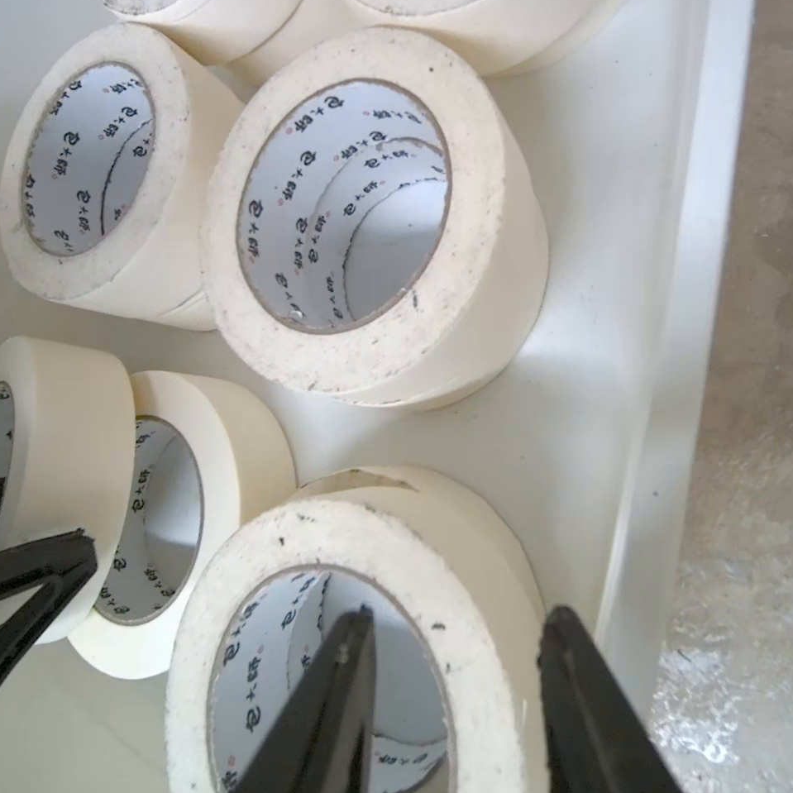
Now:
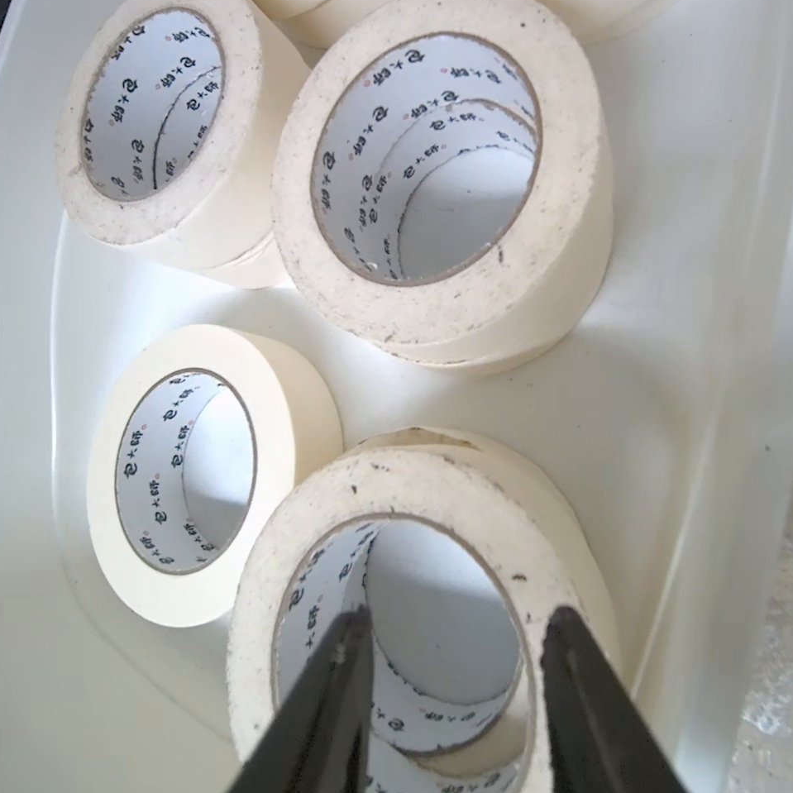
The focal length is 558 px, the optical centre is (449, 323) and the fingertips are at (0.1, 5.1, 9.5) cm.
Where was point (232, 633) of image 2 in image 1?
[169, 691]
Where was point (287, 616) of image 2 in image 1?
[221, 672]
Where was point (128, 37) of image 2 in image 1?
[65, 92]
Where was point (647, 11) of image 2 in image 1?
[569, 40]
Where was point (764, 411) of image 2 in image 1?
[651, 455]
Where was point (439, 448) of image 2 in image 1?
[370, 493]
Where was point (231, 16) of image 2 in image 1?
[160, 69]
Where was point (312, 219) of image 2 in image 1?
[237, 269]
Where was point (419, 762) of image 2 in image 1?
out of view
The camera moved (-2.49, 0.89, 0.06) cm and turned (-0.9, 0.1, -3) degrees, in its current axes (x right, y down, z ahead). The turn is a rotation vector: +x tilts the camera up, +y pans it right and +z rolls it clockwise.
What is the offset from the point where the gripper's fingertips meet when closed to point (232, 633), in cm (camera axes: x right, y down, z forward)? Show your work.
Match in image 1: (169, 691)
Lens distortion: small
Without the rotation = (169, 691) rotated by (0.9, -0.1, 3) degrees = (152, 664)
Shift in x = 152 - 232 = -80 px
Pixels from centre = 152 - 449 = -297 px
Depth = (focal length * move right - pixels from centre * move ahead) / shift = (558 * (-2.49) - (-297) * 0.06) / (-80) = (-1389.42 - (-17.82)) / (-80) = -1371.6 / (-80) = 17.1 cm
Right of the camera ≈ -6.7 cm
Down from the camera ≈ 8.9 cm
From the fingertips = (right, down, depth) - fingertips = (-6.7, 8.9, 17.1) - (0.1, 5.1, 9.5) = (-6.8, 3.8, 7.6) cm
Between the fingers? no
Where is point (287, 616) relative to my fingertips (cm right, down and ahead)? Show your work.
Match in image 1: (221, 672)
Lens distortion: small
Without the rotation = (221, 672) rotated by (0.9, -0.1, 3) degrees = (204, 648)
Shift in x = 204 - 287 = -83 px
Pixels from centre = 204 - 449 = -245 px
Depth = (focal length * move right - pixels from centre * move ahead) / shift = (558 * (-2.49) - (-245) * 0.06) / (-83) = (-1389.42 - (-14.7)) / (-83) = -1374.72 / (-83) = 16.6 cm
Right of the camera ≈ -4.8 cm
Down from the camera ≈ 8.1 cm
From the fingertips = (right, down, depth) - fingertips = (-4.8, 8.1, 16.6) - (0.1, 5.1, 9.5) = (-4.9, 3.0, 7.1) cm
Between the fingers? no
